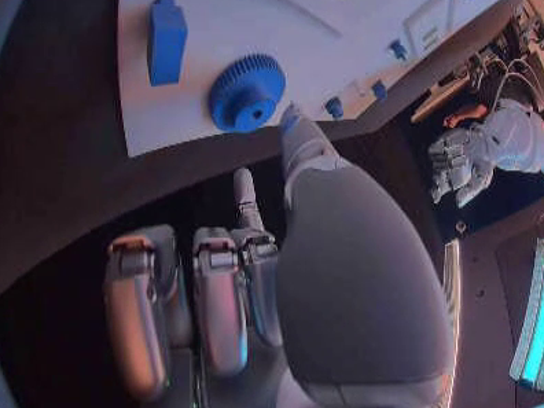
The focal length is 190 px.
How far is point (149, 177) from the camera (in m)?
0.153
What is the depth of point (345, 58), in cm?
16.3
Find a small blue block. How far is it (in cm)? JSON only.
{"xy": [168, 28], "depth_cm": 4.4}
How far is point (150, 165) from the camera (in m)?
0.140
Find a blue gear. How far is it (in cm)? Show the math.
Position in the image: (243, 99)
Edges: (222, 130), (271, 57)
Apparent span = sqrt((271 - 222)^2 + (130 - 57)^2) = 88 px
Physical span ≈ 5.7 cm
Depth = focal length * physical span / apparent span = 190 * 5.7 / 88 = 12.3 cm
